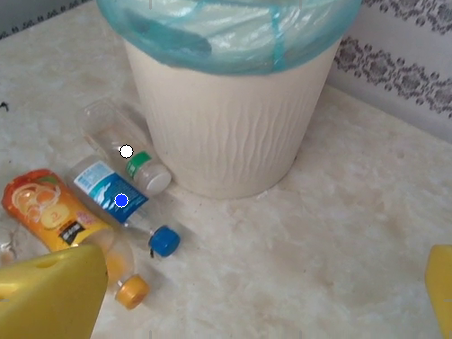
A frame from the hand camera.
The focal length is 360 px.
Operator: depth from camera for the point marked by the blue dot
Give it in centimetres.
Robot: around 40.8 cm
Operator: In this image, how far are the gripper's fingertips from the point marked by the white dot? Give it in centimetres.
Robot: around 42.0 cm
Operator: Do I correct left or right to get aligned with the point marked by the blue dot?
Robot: left
